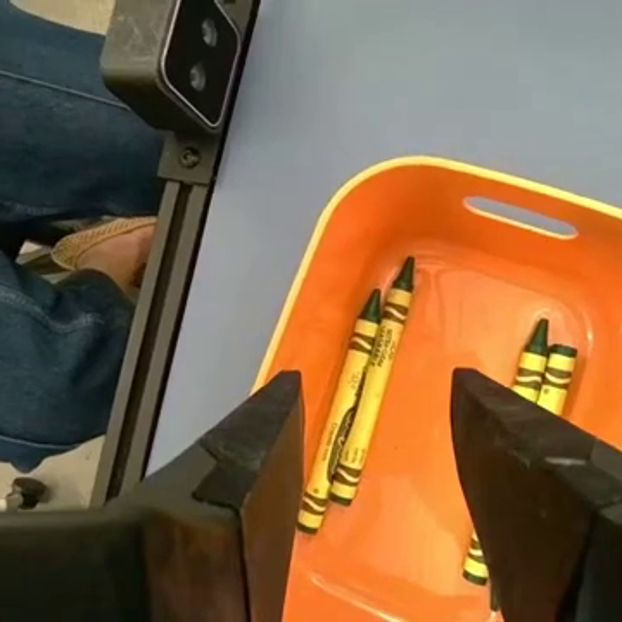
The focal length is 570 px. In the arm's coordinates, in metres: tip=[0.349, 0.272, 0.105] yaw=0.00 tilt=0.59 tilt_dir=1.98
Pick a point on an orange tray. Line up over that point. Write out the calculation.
Orange tray: at (607, 279)
Going straight down, the gripper lands at: (422, 407)
Offset right in the picture ~ 0.060 m
Offset up in the picture ~ 0.038 m
Picture right, in the arm's axes = (cos(yaw), sin(yaw)) = (cos(0.00), sin(0.00)) = (1.000, 0.000)
Picture up, in the arm's axes = (-sin(yaw), cos(yaw)) = (0.000, 1.000)
Move = offset right * picture right + offset up * picture up = 0.060 * (1.000, 0.000) + 0.038 * (0.000, 1.000) = (0.060, 0.038) m
New position = tip + move = (0.349, 0.272) + (0.060, 0.038) = (0.409, 0.310) m
Length of the move = sqrt(0.060**2 + 0.038**2) = 0.071 m
Lined up to begin with (within 0.02 m)? 0.071 >= 0.02, so no
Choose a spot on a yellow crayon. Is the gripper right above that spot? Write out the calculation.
Yellow crayon: at (399, 296)
Going straight down, the gripper lands at: (422, 407)
Offset right in the picture ~ -0.006 m
Offset up in the picture ~ 0.039 m
Picture right, in the arm's axes = (cos(yaw), sin(yaw)) = (cos(0.00), sin(0.00)) = (1.000, 0.000)
Picture up, in the arm's axes = (-sin(yaw), cos(yaw)) = (0.000, 1.000)
Move = offset right * picture right + offset up * picture up = -0.006 * (1.000, 0.000) + 0.039 * (0.000, 1.000) = (-0.006, 0.039) m
New position = tip + move = (0.349, 0.272) + (-0.006, 0.039) = (0.343, 0.311) m
Length of the move = sqrt((-0.006)**2 + 0.039**2) = 0.039 m
Lined up (within 0.02 m)? 0.039 >= 0.02, so no
